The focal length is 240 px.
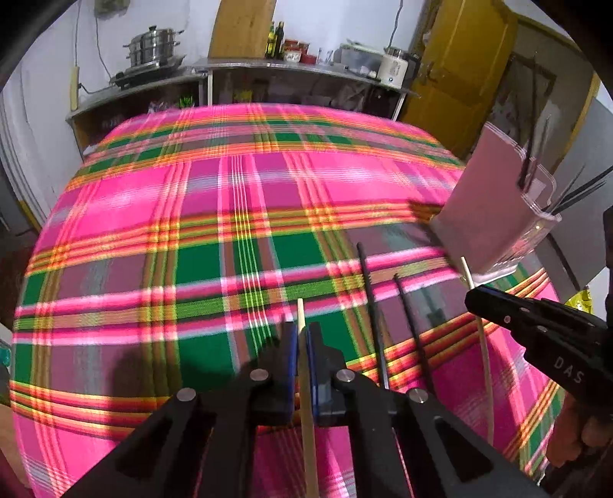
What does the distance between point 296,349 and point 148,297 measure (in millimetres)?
116

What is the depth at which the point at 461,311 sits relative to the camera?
0.180 m

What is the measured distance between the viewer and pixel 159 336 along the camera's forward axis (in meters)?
0.129

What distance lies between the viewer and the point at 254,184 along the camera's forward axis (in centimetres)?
22.5

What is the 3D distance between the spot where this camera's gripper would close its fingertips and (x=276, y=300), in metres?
0.038

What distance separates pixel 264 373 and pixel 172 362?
0.082 metres

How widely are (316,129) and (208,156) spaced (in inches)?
7.27

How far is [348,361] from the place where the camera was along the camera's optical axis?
0.144 m

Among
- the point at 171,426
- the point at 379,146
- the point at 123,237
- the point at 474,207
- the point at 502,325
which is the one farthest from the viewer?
the point at 379,146

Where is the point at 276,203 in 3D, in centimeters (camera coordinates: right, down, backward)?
(-2.6, -6.0, -21.4)

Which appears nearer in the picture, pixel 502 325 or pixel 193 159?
pixel 502 325

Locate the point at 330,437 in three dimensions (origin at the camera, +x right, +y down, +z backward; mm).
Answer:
(16, 102, -114)

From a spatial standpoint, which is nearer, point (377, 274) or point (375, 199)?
point (377, 274)

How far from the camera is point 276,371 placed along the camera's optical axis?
0.274 feet

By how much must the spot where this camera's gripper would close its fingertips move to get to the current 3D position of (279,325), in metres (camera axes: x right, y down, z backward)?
(-0.016, 0.003, -0.020)

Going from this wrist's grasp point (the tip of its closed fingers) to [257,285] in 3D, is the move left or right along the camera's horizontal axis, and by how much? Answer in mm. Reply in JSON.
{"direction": "left", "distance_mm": 32}

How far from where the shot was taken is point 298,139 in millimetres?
300

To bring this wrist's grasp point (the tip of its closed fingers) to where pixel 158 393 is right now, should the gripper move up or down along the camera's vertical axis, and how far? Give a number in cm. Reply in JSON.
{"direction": "down", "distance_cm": 4.2}

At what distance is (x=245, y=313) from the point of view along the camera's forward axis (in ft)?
0.495

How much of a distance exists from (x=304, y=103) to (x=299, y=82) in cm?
14.8

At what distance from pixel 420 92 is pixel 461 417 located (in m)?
1.597

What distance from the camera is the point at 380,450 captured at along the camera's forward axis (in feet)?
0.148

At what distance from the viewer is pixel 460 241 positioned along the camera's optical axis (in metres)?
0.210

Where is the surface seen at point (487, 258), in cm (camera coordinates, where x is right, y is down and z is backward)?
(18.1, -1.0, -18.0)

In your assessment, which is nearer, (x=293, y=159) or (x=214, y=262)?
(x=214, y=262)

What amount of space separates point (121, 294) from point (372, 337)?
0.618 ft

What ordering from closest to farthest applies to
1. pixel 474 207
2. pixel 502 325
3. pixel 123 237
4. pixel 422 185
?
pixel 502 325 < pixel 123 237 < pixel 474 207 < pixel 422 185
